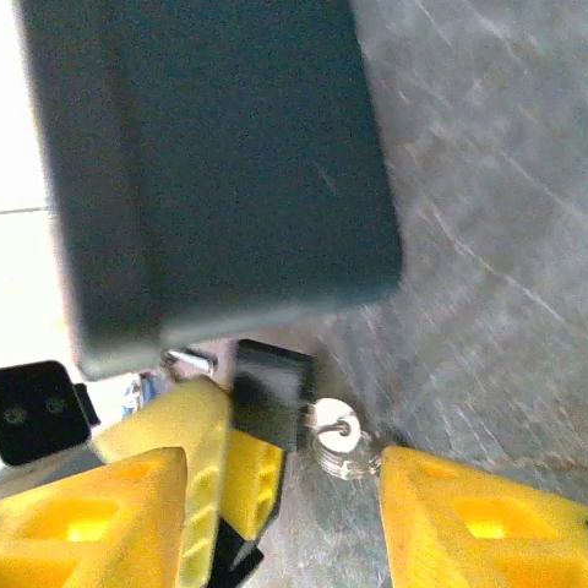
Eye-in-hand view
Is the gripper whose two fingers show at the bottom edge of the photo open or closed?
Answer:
The gripper is open, with its two fingers spread apart.
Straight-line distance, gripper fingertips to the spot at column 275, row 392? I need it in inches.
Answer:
I'd put it at 2.5 inches.
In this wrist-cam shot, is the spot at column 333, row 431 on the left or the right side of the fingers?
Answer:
It's right for the spot at column 333, row 431.
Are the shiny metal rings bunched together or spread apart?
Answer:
Bunched together
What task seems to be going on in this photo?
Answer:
Yellow-fingered grippers seem to be handling small items with metal rings beside a large dark box-like object.
